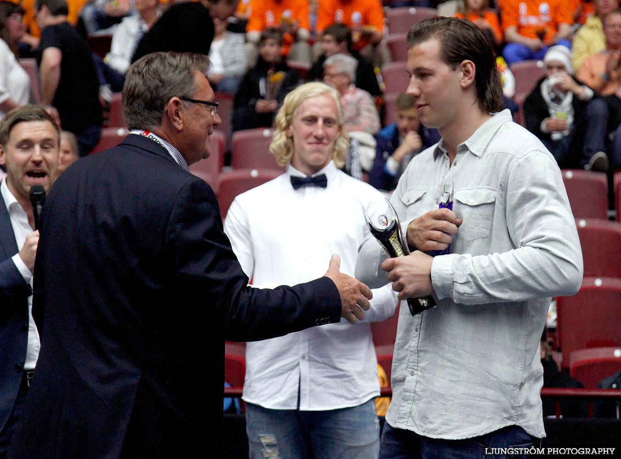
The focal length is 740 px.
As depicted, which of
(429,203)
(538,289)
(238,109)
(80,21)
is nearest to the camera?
(538,289)

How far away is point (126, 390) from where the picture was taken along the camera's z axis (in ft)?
5.76

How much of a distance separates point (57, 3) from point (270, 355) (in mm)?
3841

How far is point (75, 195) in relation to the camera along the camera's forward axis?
1.86 meters

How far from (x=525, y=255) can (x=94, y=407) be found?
1074mm

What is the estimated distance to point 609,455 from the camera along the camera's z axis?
9.71 ft

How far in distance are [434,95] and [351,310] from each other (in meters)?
0.61

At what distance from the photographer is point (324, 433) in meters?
2.53

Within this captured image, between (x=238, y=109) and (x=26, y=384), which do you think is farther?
(x=238, y=109)

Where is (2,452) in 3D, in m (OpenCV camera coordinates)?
(-0.96, 0.70, 2.30)

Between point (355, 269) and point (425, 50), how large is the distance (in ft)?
2.27

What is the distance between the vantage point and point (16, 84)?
18.0 feet

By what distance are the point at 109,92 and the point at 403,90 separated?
279cm

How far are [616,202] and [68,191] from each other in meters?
4.14

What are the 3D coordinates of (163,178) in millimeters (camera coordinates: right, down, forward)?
(-361, -124, 1803)

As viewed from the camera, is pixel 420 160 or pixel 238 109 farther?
pixel 238 109

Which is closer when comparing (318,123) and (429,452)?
(429,452)

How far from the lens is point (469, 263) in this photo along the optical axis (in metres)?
1.73

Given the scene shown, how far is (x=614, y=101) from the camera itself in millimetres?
5738

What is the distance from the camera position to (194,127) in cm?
198

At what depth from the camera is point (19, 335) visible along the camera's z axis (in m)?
2.34

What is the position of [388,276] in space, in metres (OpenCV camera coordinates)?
(0.20, 0.12, 1.84)

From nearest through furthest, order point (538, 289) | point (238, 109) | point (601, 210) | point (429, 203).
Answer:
point (538, 289), point (429, 203), point (601, 210), point (238, 109)
